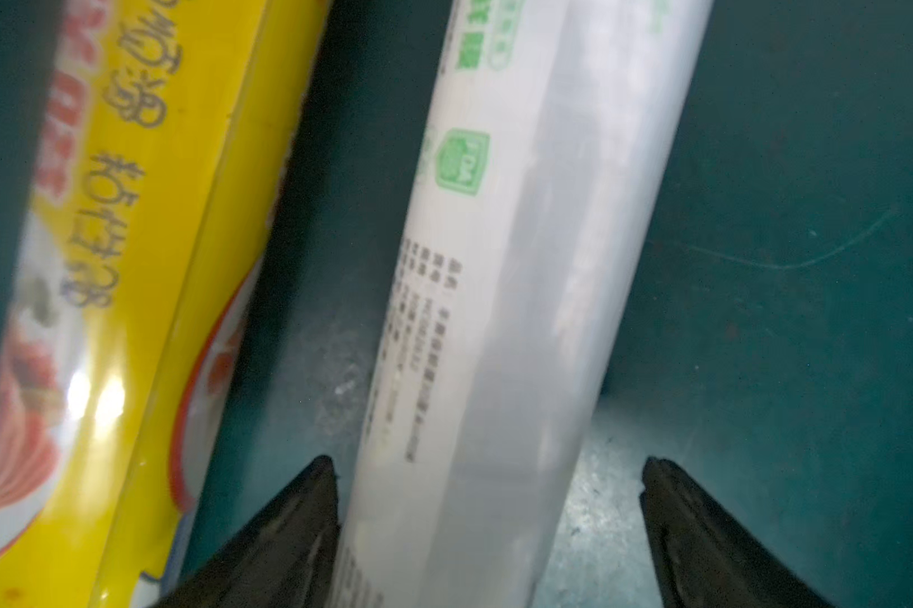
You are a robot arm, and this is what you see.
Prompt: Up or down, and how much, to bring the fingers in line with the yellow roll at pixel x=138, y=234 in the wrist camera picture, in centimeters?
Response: up 6.2 centimetres

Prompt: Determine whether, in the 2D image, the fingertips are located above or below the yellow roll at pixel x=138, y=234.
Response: below

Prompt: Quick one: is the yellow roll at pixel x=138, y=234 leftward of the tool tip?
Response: yes

